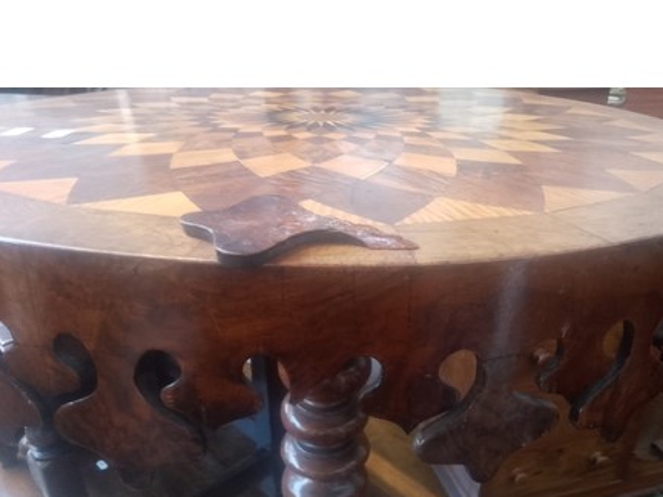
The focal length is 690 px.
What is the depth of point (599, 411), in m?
0.634
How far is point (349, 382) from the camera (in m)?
0.729
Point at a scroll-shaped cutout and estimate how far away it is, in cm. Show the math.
Pixel: (277, 232)
Endpoints: (181, 223), (415, 244)
Size in pixels = sqrt((415 - 181)^2 + (244 - 223)^2) = 235 px
True size: about 19.0 cm
Distance = focal length * true size / size in pixels = 690 * 19.0 / 235 = 55.8 cm
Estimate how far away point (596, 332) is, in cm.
58.6
